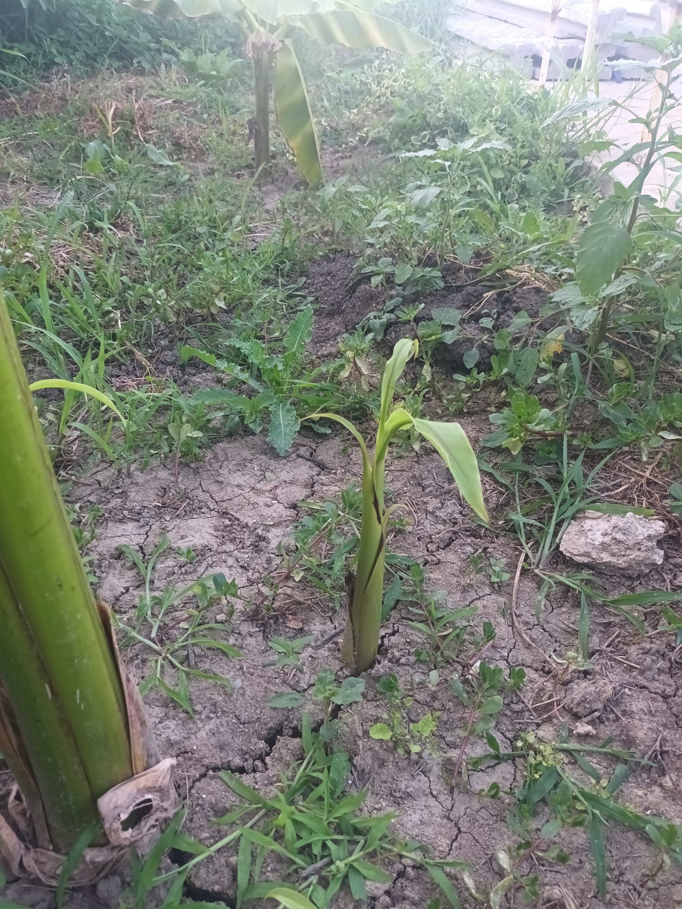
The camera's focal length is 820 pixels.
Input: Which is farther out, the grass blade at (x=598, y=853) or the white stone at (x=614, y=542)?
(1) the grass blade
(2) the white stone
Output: 2
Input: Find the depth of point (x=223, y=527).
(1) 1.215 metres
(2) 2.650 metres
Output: 1
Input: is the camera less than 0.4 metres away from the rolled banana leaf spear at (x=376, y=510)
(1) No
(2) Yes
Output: 1
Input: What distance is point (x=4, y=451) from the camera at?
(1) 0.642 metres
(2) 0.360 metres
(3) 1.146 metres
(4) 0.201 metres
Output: 1
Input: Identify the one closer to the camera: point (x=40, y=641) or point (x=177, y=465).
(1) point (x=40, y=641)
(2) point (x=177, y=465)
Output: 1
